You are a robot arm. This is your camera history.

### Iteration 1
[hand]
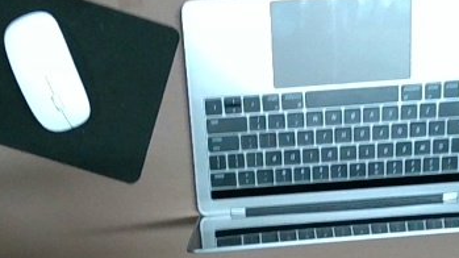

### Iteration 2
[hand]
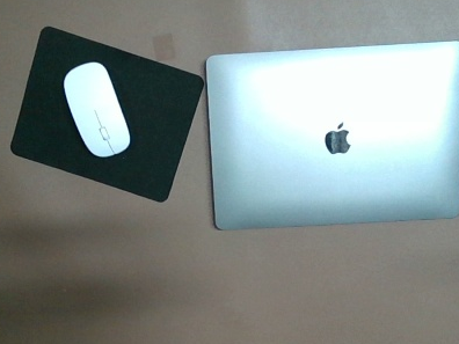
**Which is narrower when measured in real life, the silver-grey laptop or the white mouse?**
the white mouse

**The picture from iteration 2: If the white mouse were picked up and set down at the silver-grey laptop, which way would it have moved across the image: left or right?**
right

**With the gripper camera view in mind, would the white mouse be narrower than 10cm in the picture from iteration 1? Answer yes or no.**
yes

